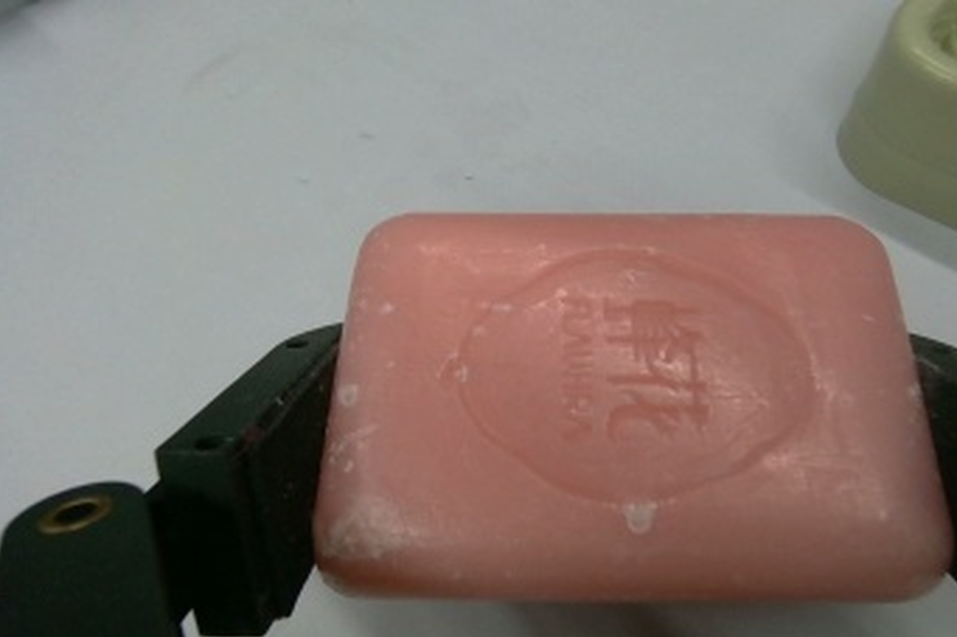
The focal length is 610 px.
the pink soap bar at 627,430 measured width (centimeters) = 5
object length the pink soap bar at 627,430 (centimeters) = 7
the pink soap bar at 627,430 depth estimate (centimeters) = 7
